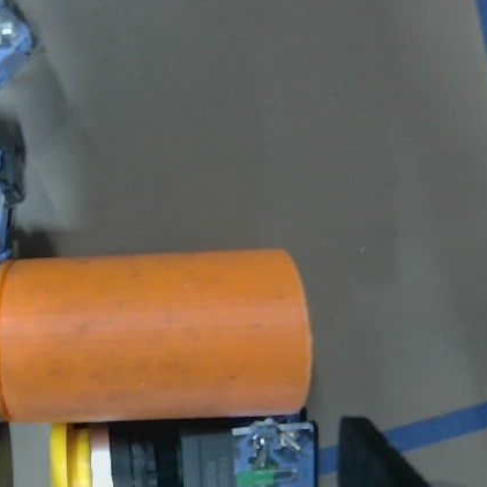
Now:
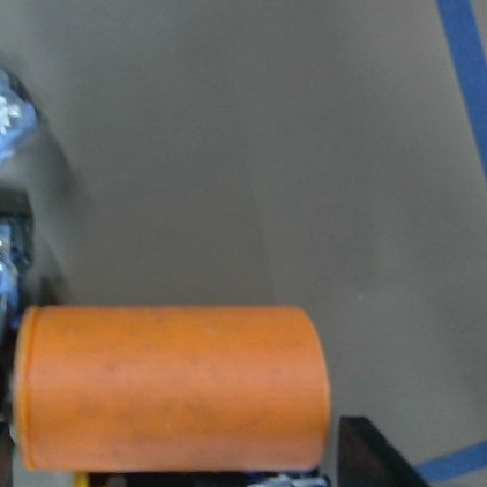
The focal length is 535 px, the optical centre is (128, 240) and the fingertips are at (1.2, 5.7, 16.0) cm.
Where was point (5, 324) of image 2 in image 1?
out of view
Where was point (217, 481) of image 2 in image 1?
[200, 425]
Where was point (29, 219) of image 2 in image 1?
[22, 153]
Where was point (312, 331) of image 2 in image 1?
[296, 282]
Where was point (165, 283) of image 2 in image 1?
[162, 226]
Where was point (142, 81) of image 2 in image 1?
[145, 9]
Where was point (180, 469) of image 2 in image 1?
[161, 417]
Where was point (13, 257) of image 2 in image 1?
[2, 187]
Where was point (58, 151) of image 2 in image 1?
[55, 82]
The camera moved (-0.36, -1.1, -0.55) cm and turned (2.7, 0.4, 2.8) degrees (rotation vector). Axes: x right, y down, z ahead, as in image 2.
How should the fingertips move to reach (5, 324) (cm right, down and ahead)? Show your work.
Match in image 1: out of view, so can't triangulate
Estimated depth ≈ 15.0 cm
Right of the camera = (x − centre x) × depth ÷ focal length = (5 − 128) × 15.0 ÷ 535 = -3.4 cm
Down from the camera = (y − centre y) × depth ÷ focal length = (324 − 240) × 15.0 ÷ 535 = 2.4 cm
From the fingertips = (right, down, depth) − fingertips = (-3.4, 2.4, 15.0) − (1.2, 5.7, 16.0) = (-4.6, -3.3, -1.0) cm
If I closed now, would that point be between the fingertips? no
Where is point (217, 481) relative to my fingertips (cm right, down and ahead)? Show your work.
Match in image 1: (200, 425)
Lens distortion: small
Without the rotation = (200, 425) rotated by (-2.7, -0.4, -2.8) degrees = (207, 450)
Disparity in y = 450 − 481 = -31 px
Pixels from centre = 450 − 240 = 210 px
Depth = (focal length × move down − pixels from centre × move ahead) ÷ disparity = (535 × (-1.1) − 210 × (-0.55)) ÷ (-31) = (-588.5 − (-115.5)) ÷ (-31) = -473 ÷ (-31) = 15.3 cm
Right of the camera = (x − centre x) × depth ÷ focal length = (217 − 128) × 15.3 ÷ 535 = 2.5 cm
Down from the camera = (y − centre y) × depth ÷ focal length = (481 − 240) × 15.3 ÷ 535 = 6.9 cm
From the fingertips = (right, down, depth) − fingertips = (2.5, 6.9, 15.3) − (1.2, 5.7, 16.0) = (1.3, 1.2, -0.7) cm
If I closed now, would that point be between the fingertips? maybe
